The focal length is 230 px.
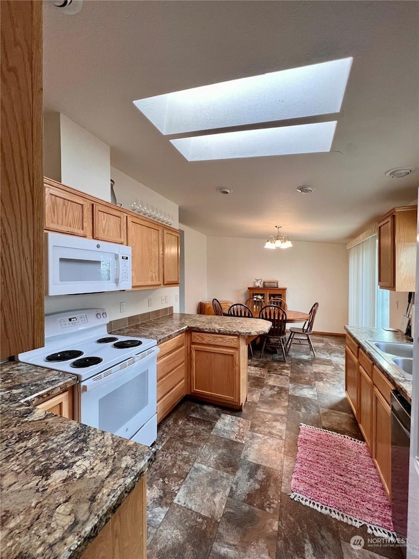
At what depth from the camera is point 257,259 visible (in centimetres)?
611

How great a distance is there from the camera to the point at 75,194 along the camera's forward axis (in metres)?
1.54

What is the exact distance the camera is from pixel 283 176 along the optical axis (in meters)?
2.04

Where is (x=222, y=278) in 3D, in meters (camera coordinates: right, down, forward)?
(0.37, -0.02, 6.30)

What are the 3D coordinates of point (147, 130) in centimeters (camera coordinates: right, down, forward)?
(-42, -102, 155)

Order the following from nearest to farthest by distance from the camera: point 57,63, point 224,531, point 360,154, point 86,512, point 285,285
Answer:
point 86,512 → point 57,63 → point 224,531 → point 360,154 → point 285,285

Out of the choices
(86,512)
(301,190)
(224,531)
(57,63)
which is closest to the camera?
(86,512)

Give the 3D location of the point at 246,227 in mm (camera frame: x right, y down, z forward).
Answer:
(743, -1039, 4543)

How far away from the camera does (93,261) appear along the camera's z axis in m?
1.63

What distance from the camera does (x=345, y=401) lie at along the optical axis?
8.66 feet

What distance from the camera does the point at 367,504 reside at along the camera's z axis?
4.68 ft

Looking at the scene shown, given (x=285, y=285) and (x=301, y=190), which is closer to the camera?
(x=301, y=190)

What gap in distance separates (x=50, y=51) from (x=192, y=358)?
2499mm

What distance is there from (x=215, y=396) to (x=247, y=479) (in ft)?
2.91

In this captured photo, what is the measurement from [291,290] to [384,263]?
370 cm

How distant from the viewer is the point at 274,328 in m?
4.02

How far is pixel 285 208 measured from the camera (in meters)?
2.97

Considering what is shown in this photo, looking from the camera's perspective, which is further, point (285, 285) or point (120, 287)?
point (285, 285)

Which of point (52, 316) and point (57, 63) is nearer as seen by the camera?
point (57, 63)

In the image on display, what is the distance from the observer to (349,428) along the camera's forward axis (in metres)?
2.17

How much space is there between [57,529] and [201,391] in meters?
2.20

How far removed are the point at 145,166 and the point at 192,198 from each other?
2.80 feet

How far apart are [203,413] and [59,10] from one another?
289 cm
